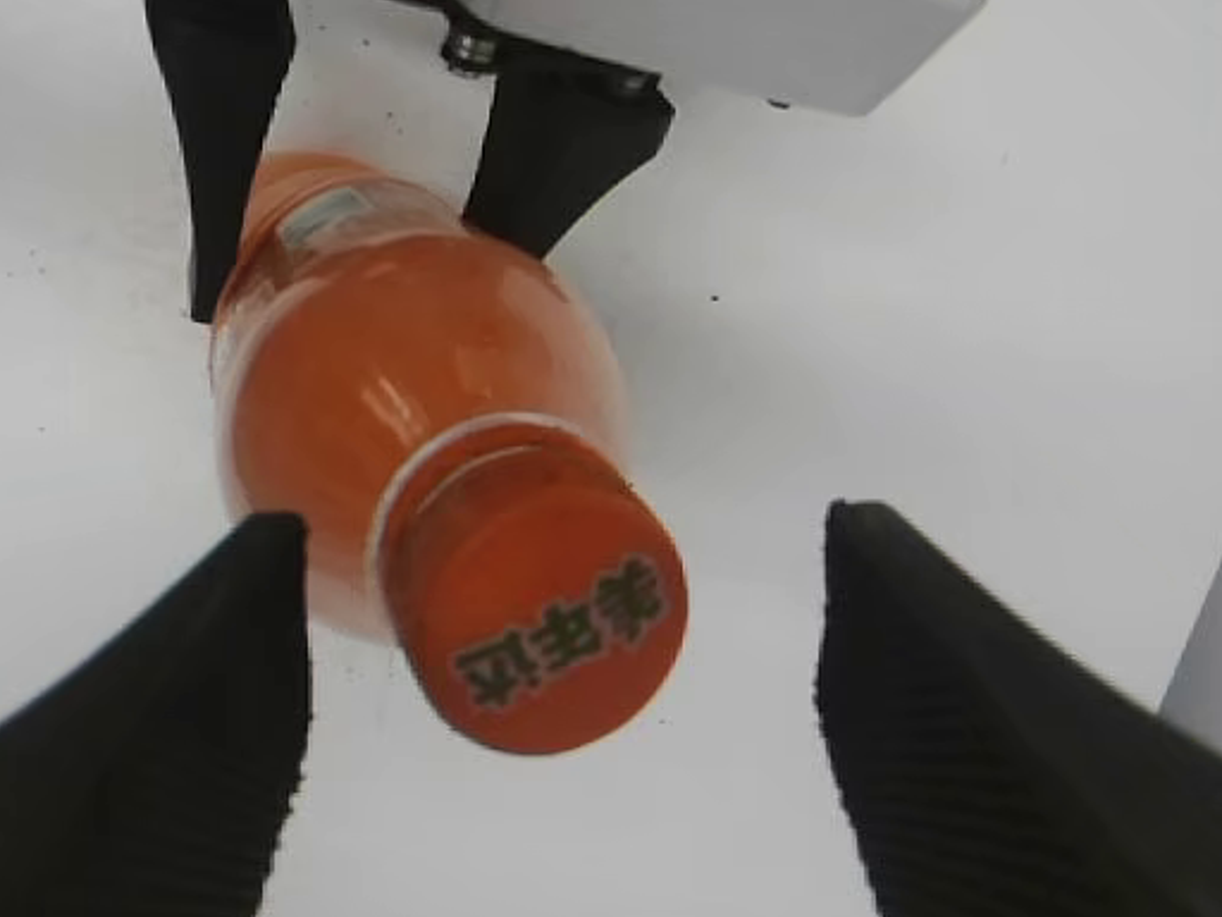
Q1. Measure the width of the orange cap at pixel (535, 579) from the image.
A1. approximately 0.028 meters

